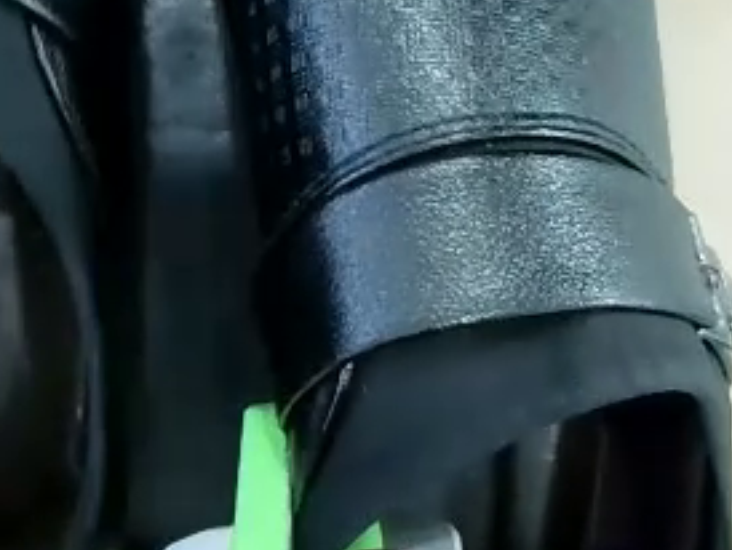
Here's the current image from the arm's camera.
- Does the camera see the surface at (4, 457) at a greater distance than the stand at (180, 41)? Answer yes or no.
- no
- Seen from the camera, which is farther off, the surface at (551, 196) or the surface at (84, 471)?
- the surface at (84, 471)
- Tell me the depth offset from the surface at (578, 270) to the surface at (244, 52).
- about 2.4 centimeters
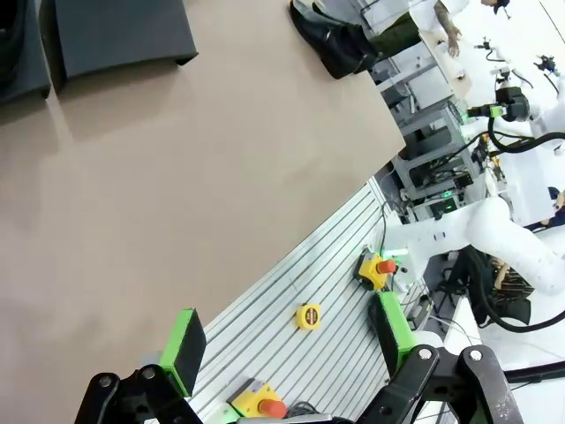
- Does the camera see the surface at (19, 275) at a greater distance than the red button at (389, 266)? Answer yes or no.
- no
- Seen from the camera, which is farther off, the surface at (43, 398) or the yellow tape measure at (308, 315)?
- the yellow tape measure at (308, 315)
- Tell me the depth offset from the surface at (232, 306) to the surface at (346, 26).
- about 12.8 centimeters
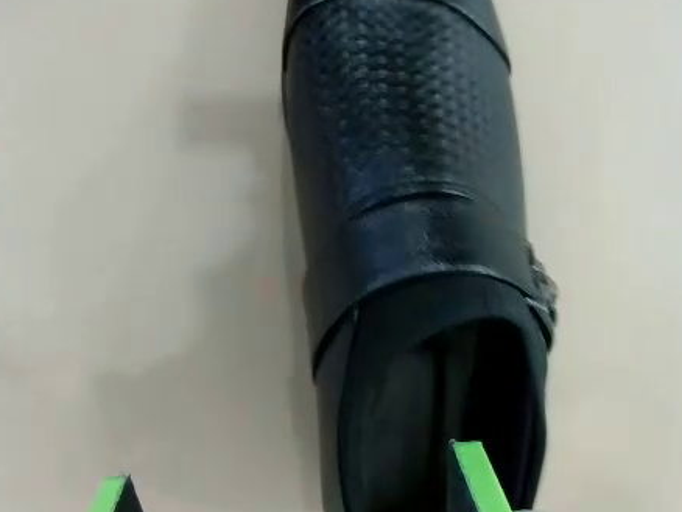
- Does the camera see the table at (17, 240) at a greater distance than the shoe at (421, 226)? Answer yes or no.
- yes
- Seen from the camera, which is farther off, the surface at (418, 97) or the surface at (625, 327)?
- the surface at (625, 327)
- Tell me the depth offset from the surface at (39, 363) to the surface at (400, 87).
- about -4.4 centimeters
